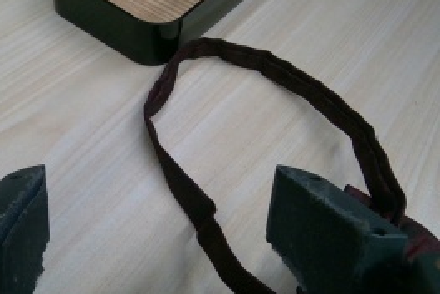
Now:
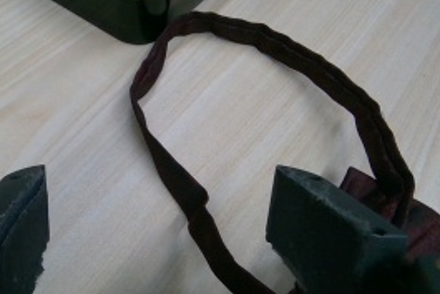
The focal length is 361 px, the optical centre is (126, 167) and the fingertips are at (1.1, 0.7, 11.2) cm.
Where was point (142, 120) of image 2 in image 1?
[154, 135]
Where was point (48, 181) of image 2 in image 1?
[66, 190]
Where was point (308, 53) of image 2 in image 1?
[308, 79]
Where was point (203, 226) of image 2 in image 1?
[211, 235]
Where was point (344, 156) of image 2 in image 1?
[342, 175]
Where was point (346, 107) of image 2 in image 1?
[343, 129]
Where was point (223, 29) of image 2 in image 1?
[230, 54]
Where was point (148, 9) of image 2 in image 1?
[161, 33]
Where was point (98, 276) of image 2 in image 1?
[111, 280]
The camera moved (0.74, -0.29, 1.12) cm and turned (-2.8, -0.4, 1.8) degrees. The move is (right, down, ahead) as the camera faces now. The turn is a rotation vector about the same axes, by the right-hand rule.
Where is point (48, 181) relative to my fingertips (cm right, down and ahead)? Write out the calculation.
In image 1: (66, 190)
Lens distortion: small
Corrected for the turn = (66, 190) rotated by (2.8, 0.4, -1.8) degrees = (69, 174)
Disparity in x = 69 − 48 = 21 px
Pixels from centre = 69 − 126 = -57 px
Depth = (focal length × move right − pixels from centre × move ahead) / disparity = (361 × 0.74 − (-57) × 1.12) / 21 = (267.14 − (-63.84)) / 21 = 330.98 / 21 = 15.8 cm
Right of the camera = (x − centre x) × depth / focal length = (48 − 126) × 15.8 / 361 = -3.4 cm
Down from the camera = (y − centre y) × depth / focal length = (181 − 167) × 15.8 / 361 = 0.6 cm
From the fingertips = (right, down, depth) − fingertips = (-3.4, 0.6, 15.8) − (1.1, 0.7, 11.2) = (-4.5, -0.1, 4.6) cm
Would closing now pinch that exact spot? no
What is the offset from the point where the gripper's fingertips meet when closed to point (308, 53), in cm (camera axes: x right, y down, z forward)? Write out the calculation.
In image 1: (308, 79)
Lens distortion: small
Corrected for the turn = (308, 79) rotated by (2.8, 0.4, -1.8) degrees = (311, 54)
Disparity in x = 311 − 308 = 3 px, too small to triangulate
Depth ≈ 18.7 cm
Right of the camera = (x − centre x) × depth / focal length = (308 − 126) × 18.7 / 361 = 9.4 cm
Down from the camera = (y − centre y) × depth / focal length = (53 − 167) × 18.7 / 361 = -5.9 cm
From the fingertips = (right, down, depth) − fingertips = (9.4, -5.9, 18.7) − (1.1, 0.7, 11.2) = (8.3, -6.6, 7.5) cm
Would closing now pinch that exact spot? no
